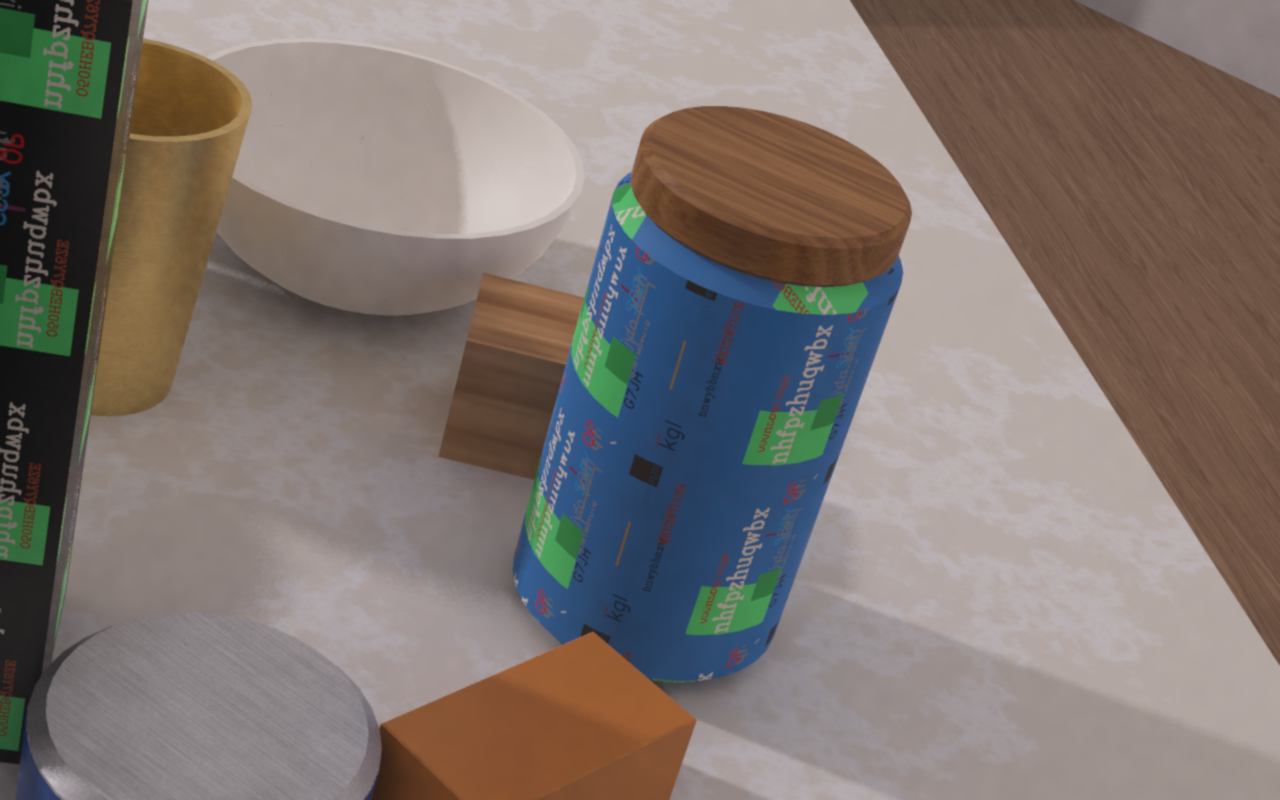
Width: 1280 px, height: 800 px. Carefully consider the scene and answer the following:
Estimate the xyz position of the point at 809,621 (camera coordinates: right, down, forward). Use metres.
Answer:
(0.053, 0.069, 0.676)

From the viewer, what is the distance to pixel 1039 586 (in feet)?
2.38

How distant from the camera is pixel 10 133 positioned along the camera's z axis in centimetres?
44.7

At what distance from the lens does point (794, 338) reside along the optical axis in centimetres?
56.4

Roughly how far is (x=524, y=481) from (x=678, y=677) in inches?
4.15

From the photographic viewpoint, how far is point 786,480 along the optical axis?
594 millimetres

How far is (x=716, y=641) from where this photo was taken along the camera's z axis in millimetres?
620

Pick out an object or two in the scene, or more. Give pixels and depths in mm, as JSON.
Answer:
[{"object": "cube", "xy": [510, 375], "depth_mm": 683}, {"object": "bowl", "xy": [389, 173], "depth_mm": 825}]

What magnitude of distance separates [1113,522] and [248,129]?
1.134 feet

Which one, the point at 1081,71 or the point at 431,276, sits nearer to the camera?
the point at 431,276

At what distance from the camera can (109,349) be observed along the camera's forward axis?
0.66 metres

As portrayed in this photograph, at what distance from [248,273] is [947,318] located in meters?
0.28

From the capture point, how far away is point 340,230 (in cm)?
70.1

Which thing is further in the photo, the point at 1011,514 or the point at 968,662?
the point at 1011,514

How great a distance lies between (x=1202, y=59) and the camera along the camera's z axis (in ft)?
10.18

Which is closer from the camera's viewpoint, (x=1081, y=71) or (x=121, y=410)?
(x=121, y=410)

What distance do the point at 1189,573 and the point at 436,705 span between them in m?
0.32

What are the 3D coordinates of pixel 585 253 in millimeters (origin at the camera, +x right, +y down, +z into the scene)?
(-21, -57, 841)
